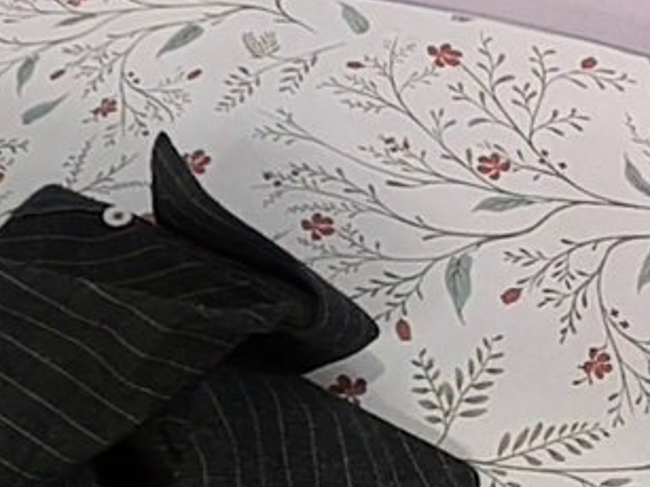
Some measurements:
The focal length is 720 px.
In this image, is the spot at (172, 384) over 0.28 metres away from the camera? No
